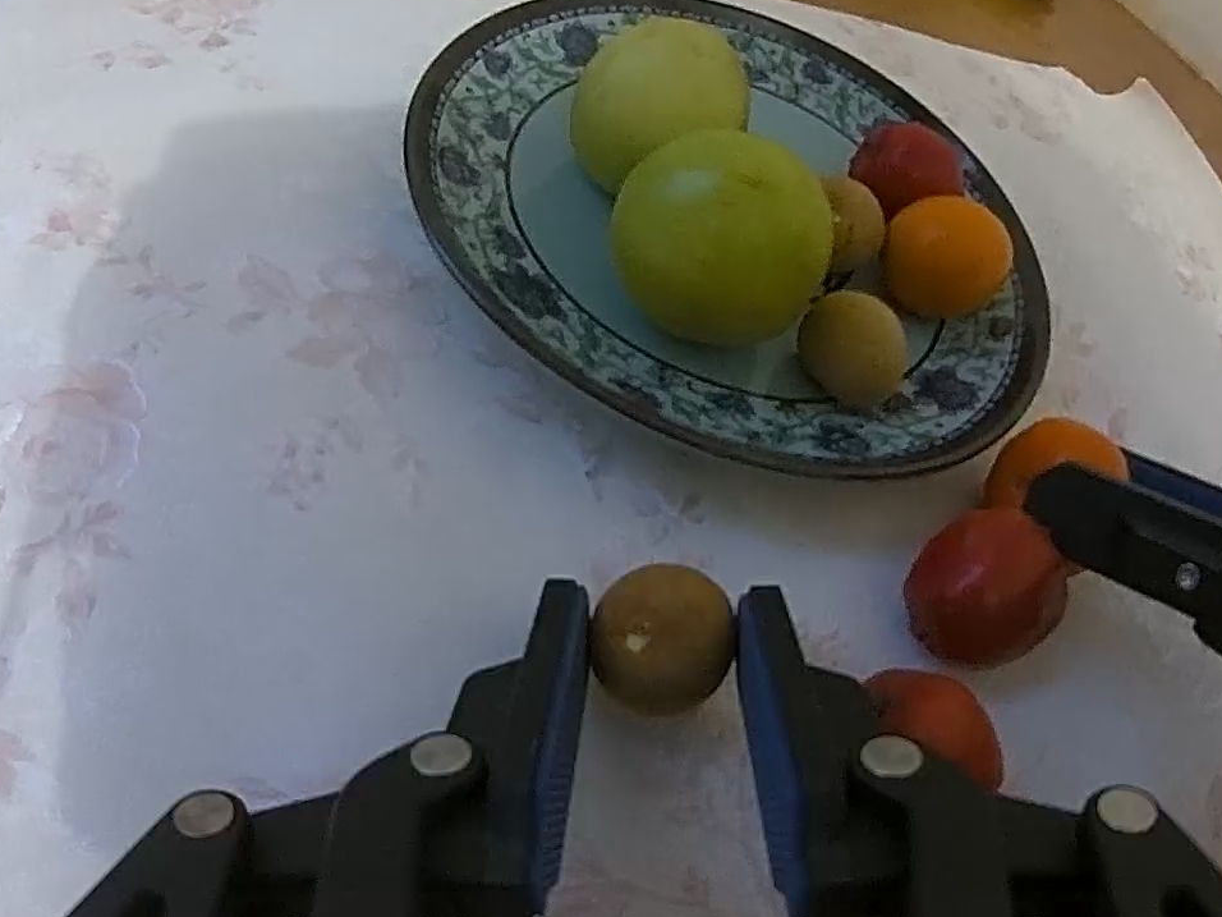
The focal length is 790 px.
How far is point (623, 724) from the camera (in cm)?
12.6
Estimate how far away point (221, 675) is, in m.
0.110
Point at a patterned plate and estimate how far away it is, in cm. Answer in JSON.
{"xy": [505, 202], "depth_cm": 17.7}
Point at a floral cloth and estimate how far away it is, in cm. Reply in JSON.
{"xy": [128, 468], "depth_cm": 12.3}
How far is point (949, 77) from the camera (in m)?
0.307
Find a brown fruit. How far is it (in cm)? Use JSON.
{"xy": [661, 641], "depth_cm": 11.2}
